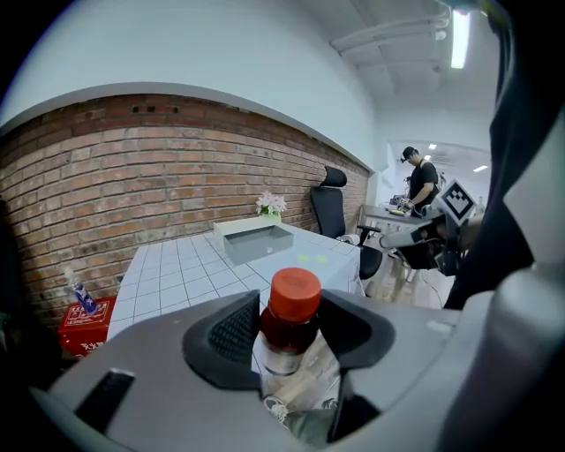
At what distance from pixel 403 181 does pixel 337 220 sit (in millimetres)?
3703

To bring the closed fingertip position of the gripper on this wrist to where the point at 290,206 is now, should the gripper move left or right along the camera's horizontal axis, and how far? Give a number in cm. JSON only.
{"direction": "right", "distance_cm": 4.4}

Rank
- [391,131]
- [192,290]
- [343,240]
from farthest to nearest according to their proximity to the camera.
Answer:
[391,131]
[343,240]
[192,290]

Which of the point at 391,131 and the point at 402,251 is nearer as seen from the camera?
the point at 402,251

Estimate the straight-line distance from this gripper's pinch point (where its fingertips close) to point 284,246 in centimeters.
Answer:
39.1

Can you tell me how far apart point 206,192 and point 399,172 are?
15.574 feet

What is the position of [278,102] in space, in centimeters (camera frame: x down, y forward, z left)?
(-70.5, 60.1, 3.3)

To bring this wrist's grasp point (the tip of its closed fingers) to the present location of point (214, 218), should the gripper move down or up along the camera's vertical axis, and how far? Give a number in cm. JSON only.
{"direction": "up", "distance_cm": 9.4}

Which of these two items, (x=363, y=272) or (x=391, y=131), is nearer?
(x=363, y=272)

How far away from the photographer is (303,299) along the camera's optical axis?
0.072 m

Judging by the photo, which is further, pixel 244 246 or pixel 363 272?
pixel 363 272

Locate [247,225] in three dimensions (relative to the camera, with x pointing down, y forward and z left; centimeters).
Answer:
(-0.2, 55.5, 15.6)

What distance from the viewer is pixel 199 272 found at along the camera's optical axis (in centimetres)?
33.6

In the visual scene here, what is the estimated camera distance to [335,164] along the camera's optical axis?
139.1 centimetres

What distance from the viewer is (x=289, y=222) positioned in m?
1.077

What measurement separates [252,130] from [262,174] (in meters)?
0.280

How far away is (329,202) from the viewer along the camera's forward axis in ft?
3.958

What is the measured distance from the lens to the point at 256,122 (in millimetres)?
689

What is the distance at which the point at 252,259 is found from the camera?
418mm

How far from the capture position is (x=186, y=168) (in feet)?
1.709

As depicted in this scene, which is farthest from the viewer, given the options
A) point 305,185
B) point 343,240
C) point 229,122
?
point 343,240

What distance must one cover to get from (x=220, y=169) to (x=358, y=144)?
1.762 m

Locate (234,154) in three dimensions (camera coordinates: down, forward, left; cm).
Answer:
(-39.4, 66.2, 27.6)

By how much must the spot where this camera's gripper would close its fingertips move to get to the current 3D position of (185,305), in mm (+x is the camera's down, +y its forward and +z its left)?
(117, 113, 220)

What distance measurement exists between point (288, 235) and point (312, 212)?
78.8 centimetres

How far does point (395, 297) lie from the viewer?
42.43 inches

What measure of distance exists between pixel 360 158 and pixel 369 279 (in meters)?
1.606
